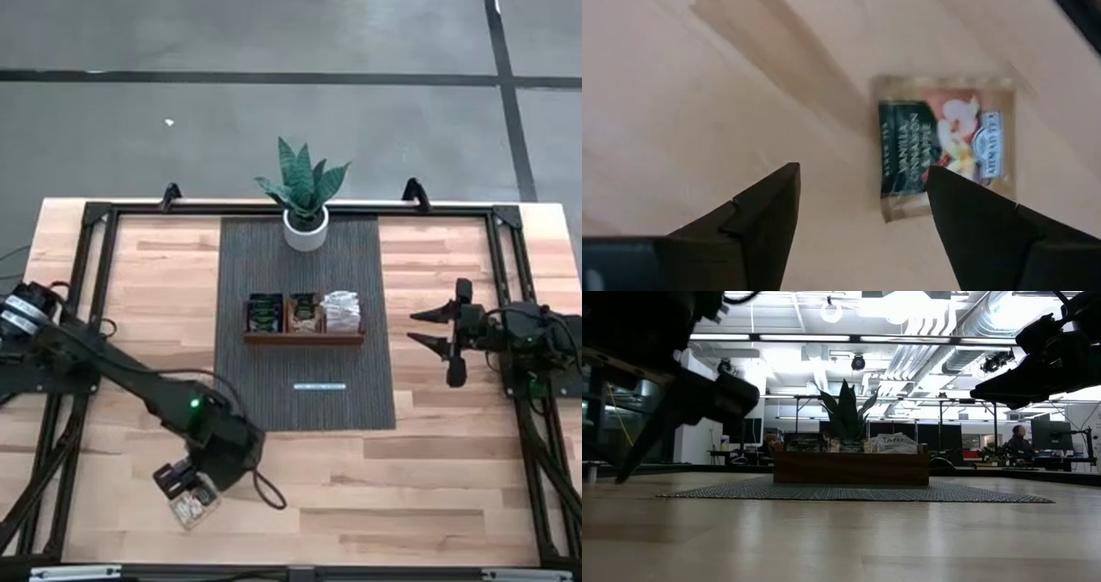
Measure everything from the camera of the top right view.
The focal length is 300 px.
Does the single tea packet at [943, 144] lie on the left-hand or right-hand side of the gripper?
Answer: right
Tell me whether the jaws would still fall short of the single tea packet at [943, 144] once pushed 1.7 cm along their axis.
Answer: yes
